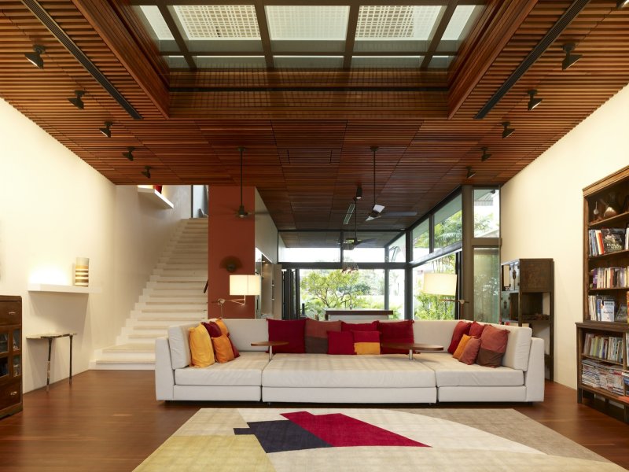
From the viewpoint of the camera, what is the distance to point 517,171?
28.5ft

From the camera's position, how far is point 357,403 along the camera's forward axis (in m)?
5.72

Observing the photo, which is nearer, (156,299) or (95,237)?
(95,237)

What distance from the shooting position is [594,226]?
588cm

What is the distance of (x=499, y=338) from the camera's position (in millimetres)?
5941

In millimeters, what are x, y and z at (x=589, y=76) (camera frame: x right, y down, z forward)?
(2563, -1485, 5215)

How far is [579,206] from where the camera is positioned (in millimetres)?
6625

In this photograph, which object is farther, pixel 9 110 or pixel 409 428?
pixel 9 110

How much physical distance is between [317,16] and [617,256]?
3787 millimetres

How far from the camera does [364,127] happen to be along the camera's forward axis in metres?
6.43

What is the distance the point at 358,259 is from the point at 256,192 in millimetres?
5525

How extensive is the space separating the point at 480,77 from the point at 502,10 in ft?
2.55

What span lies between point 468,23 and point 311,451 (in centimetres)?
385

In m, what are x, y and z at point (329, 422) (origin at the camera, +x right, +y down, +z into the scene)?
(0.13, 1.63, 4.88)

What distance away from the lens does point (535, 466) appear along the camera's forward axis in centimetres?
372

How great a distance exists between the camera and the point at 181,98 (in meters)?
6.16

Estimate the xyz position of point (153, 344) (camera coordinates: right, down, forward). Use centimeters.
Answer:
(-270, 182, 939)

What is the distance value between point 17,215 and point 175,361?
8.29ft

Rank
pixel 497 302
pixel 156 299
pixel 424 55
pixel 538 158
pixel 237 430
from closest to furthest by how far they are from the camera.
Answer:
1. pixel 237 430
2. pixel 424 55
3. pixel 538 158
4. pixel 497 302
5. pixel 156 299

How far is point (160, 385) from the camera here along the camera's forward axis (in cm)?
570

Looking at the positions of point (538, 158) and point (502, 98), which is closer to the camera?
point (502, 98)

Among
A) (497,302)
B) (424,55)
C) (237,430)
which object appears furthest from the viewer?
(497,302)

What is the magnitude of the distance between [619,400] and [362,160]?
4.42 meters
